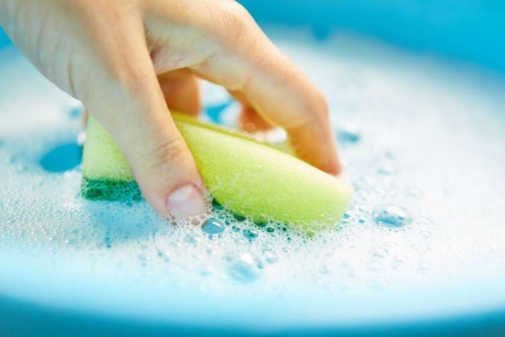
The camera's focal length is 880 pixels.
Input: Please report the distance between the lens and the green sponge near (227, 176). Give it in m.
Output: Roughly 0.304 metres
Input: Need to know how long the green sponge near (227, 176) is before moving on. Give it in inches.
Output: Roughly 3.7 inches
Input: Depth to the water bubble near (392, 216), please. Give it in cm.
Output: Roughly 32.9 centimetres
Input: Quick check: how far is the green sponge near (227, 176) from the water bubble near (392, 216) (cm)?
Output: Roughly 6.7 centimetres
